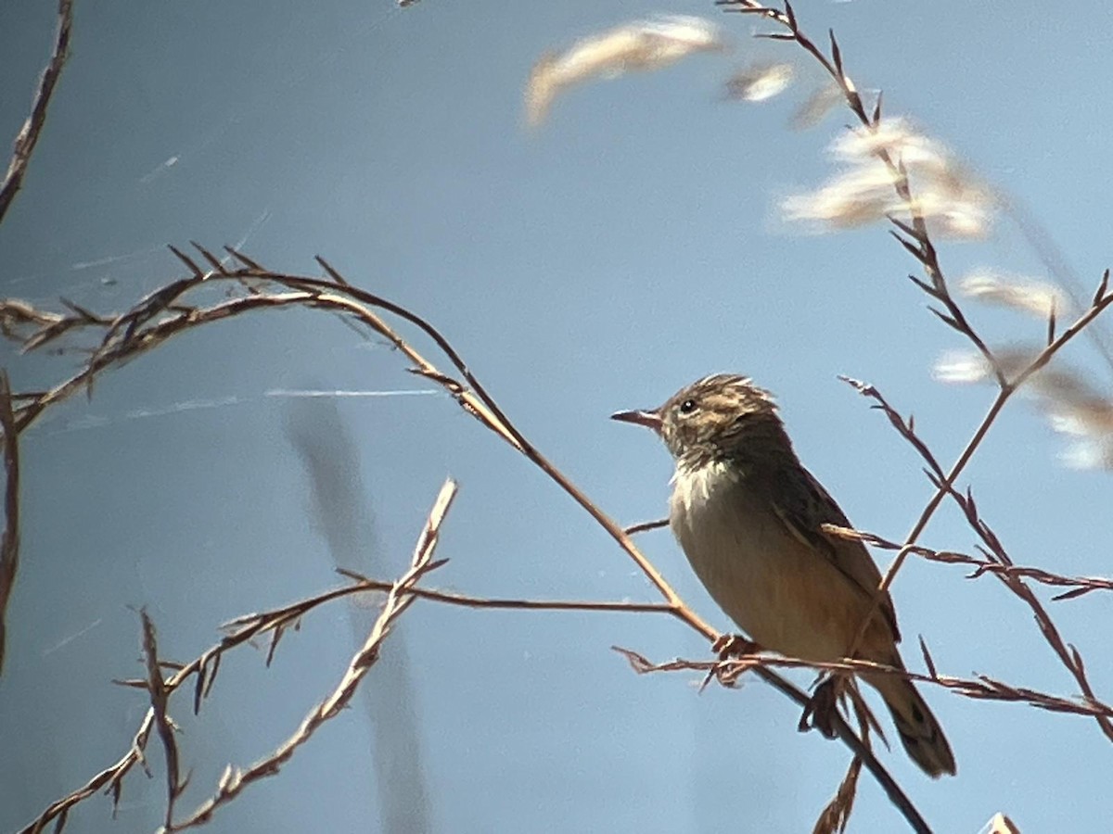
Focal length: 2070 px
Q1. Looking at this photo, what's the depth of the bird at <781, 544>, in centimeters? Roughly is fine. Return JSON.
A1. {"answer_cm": 40}

